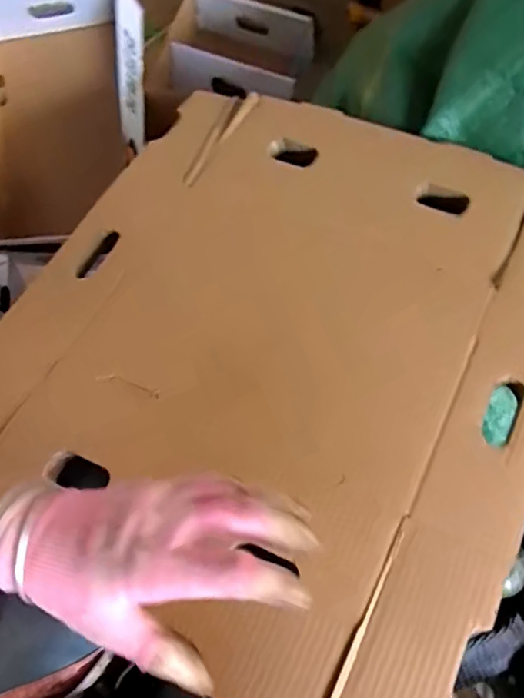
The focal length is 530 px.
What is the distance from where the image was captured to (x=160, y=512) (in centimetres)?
25.7

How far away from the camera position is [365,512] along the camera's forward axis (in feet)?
1.33

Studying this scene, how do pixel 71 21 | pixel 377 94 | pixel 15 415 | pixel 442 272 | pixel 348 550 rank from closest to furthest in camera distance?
1. pixel 348 550
2. pixel 15 415
3. pixel 442 272
4. pixel 377 94
5. pixel 71 21

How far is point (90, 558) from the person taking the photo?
23.8 centimetres

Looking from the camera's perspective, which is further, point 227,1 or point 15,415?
point 227,1

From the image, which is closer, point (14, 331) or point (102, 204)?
point (14, 331)

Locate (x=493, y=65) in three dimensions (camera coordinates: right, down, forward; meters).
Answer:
(0.241, -0.289, 0.616)

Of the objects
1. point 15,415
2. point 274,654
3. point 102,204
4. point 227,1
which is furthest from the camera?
point 227,1

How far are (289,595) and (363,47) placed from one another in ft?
2.40

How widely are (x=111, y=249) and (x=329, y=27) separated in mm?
1186

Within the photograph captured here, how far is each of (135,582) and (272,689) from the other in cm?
18.0

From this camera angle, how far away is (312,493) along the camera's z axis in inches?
16.34

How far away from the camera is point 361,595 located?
372 mm

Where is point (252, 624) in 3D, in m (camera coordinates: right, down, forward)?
(-0.007, 0.203, 0.360)

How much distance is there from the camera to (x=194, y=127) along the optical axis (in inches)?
25.50

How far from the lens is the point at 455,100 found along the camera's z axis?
0.64 metres

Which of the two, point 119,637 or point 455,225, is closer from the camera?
point 119,637

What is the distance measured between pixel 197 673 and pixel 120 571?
2.77 inches

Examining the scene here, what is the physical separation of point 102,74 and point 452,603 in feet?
3.01

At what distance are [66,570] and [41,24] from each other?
2.901ft

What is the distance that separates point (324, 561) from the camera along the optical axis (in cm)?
38.6

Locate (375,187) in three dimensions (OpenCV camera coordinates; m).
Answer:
(0.122, -0.169, 0.611)

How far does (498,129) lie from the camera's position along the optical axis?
62.9 cm
